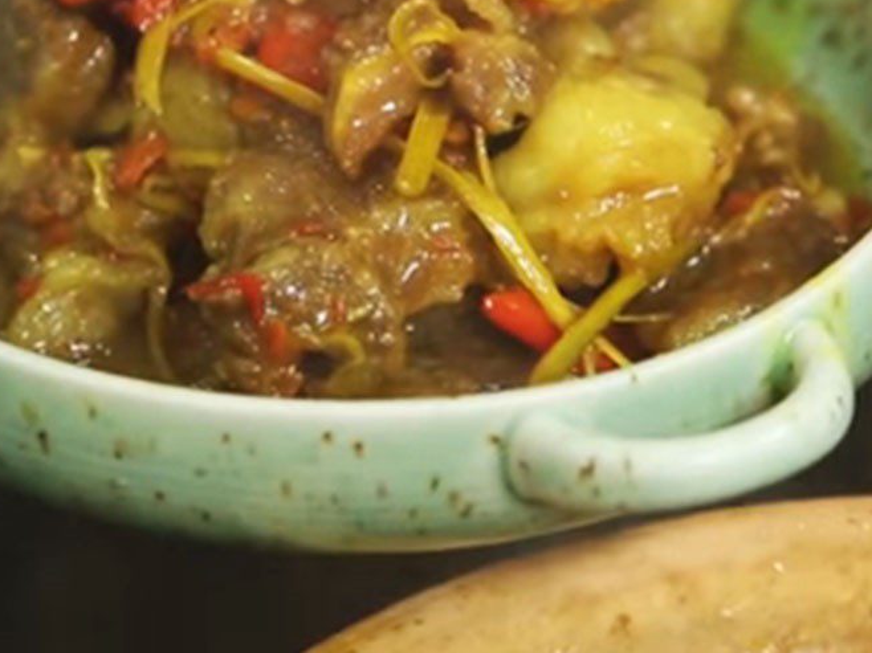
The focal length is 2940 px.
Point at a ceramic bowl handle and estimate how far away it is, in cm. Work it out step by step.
Position in the image: (689, 457)
Endpoints: (514, 489), (851, 404)
Size in the image = √((851 - 514)² + (489 - 404)²) = 348 px
True size ≈ 4.3 cm
Depth = focal length · true size / size in the image = 2940 · 4.3 / 348 = 36.3 cm
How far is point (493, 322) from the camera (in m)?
0.409
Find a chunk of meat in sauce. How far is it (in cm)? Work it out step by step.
Position in the image: (324, 269)
Endpoints: (178, 311), (483, 245)
Size in the image = √((483 - 178)² + (311 - 245)²) = 312 px
True size ≈ 4.3 cm
Depth = focal length · true size / size in the image = 2940 · 4.3 / 312 = 40.5 cm
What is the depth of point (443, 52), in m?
0.406
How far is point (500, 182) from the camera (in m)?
0.412
